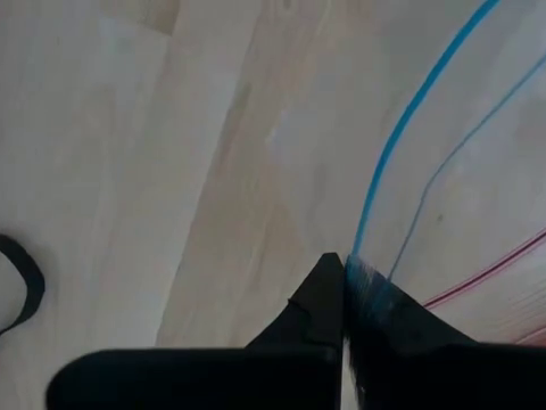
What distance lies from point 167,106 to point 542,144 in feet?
0.766

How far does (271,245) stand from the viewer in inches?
8.90

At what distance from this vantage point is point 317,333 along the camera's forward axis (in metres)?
0.061

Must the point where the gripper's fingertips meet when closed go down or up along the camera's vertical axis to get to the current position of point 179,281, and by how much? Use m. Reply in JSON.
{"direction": "down", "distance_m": 0.027}

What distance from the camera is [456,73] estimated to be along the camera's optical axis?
218mm

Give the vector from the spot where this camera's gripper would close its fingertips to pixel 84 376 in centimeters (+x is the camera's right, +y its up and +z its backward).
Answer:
(-3.8, 0.2, 7.0)

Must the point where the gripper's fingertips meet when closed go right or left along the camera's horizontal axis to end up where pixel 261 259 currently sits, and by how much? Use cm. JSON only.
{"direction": "left", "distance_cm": 2.6}

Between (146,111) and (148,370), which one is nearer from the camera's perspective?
(148,370)

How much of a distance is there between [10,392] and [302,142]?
0.229 m

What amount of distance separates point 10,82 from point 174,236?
0.124 m

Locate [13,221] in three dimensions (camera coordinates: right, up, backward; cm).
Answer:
(-14.9, -1.0, -22.4)

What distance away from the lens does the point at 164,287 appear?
227 millimetres

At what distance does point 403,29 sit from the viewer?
0.216 metres

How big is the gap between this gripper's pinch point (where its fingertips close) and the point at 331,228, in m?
0.119

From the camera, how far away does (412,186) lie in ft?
0.735

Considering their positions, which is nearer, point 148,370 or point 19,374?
point 148,370

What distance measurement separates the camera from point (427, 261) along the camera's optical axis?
0.748 ft

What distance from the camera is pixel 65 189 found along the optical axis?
0.222 metres

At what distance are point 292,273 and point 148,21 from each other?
0.169m

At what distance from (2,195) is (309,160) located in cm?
17.8

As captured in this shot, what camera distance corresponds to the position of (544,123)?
0.725 feet

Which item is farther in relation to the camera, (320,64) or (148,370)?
(320,64)

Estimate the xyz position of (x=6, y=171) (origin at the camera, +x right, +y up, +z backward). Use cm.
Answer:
(-15.1, 1.9, -22.1)

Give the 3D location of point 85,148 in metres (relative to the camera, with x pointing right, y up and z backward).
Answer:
(-0.107, 0.032, -0.221)

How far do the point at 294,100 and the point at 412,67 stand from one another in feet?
0.246
